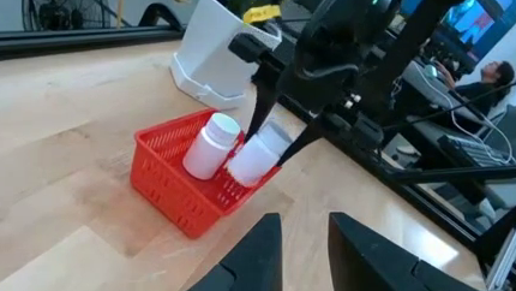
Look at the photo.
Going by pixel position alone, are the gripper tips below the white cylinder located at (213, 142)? Yes.
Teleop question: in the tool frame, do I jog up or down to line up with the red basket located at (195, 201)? Down.
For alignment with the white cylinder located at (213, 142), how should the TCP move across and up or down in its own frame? Left by 2.7 in, down by 2.9 in.
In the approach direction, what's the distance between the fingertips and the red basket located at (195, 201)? 8.6 in.
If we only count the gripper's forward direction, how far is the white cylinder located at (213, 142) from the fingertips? 11.8 in.
